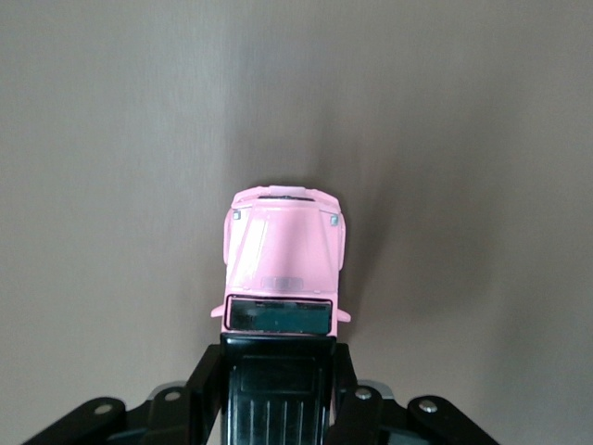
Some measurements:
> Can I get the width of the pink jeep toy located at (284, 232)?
1.9 inches
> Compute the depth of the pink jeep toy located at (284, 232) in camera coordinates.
5.5 inches
